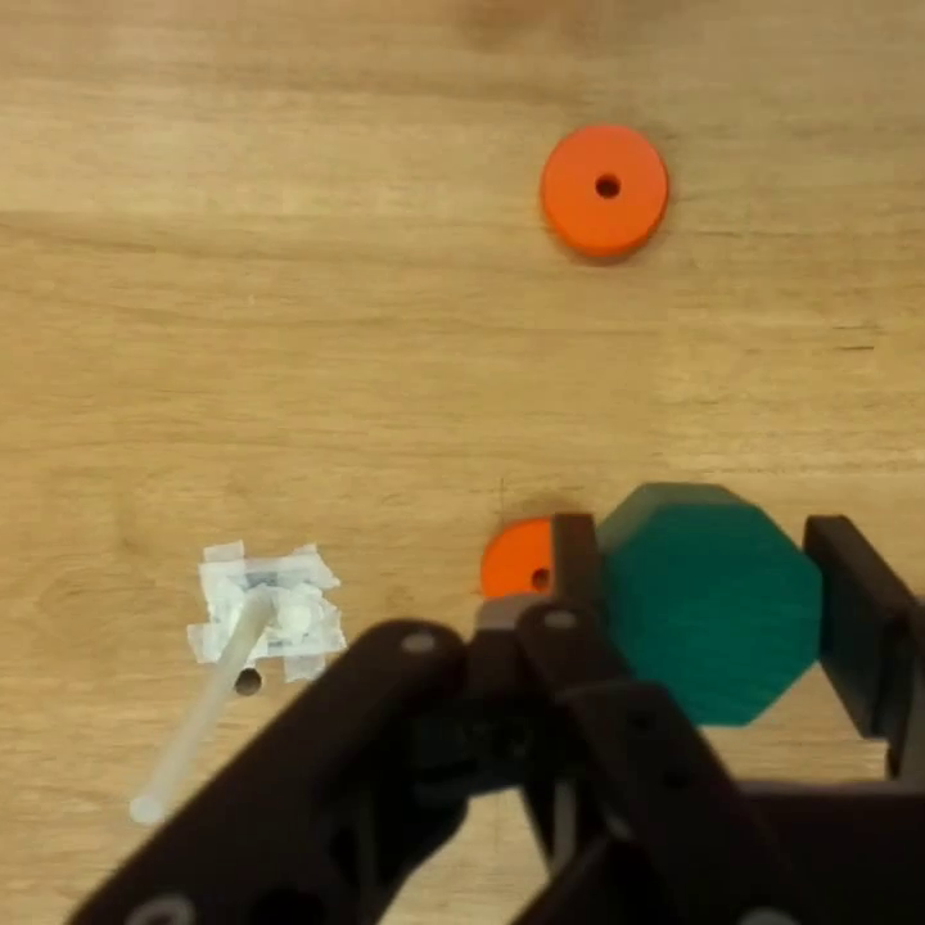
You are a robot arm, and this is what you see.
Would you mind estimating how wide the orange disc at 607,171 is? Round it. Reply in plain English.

The physical width of the orange disc at 607,171 comes out to 0.04 m.

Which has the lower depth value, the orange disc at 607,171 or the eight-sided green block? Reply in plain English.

Weighing the orange disc at 607,171 against the eight-sided green block for camera distance, the nearer is the eight-sided green block.

